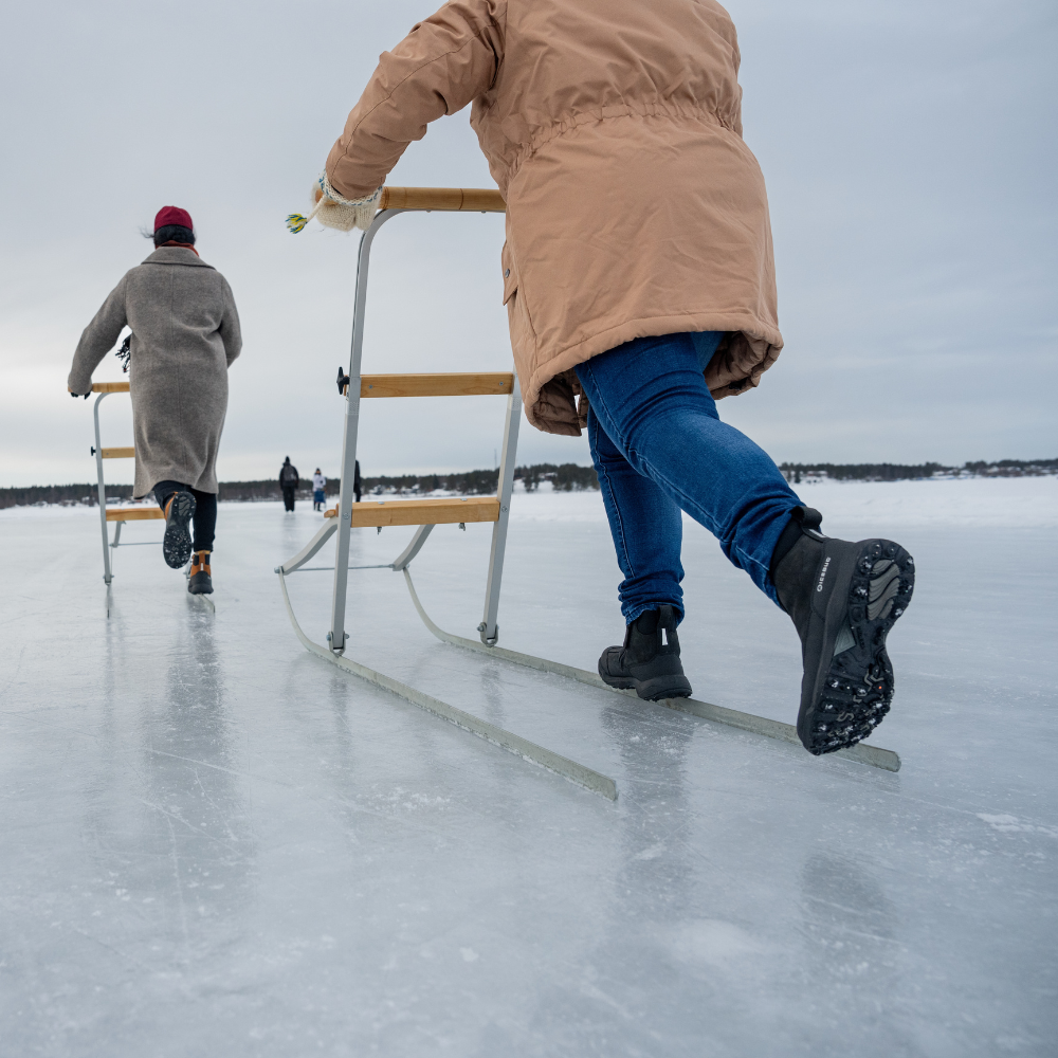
Give me a length estimate for the person in grey wool coat at pixel column 171, row 381.
Somewhere around 4.4 ft.

Tell me if the person in grey wool coat at pixel column 171, row 381 would slide into a 3 ft opening without touching the sides.
Yes

which of the person in grey wool coat at pixel column 171, row 381 and the black winter boot at pixel column 841, row 627 does the camera see from farther away
The person in grey wool coat is farther.

The black winter boot at pixel column 841, row 627 — real length?
Somewhere around 1.1 ft.

